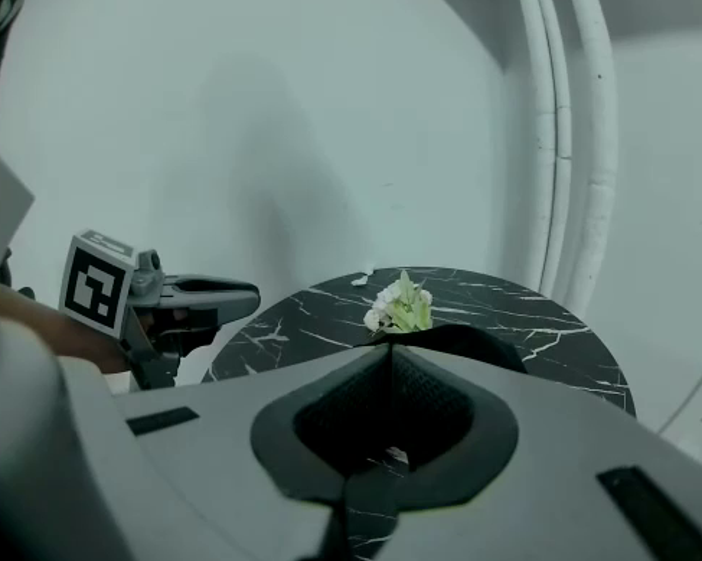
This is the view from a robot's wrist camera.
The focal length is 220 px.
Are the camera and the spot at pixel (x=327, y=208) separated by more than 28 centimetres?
yes
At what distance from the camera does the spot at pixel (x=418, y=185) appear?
Approximately 68.6 centimetres.
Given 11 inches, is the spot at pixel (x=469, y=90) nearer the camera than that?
no
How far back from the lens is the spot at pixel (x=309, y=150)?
Approximately 56.5 centimetres.
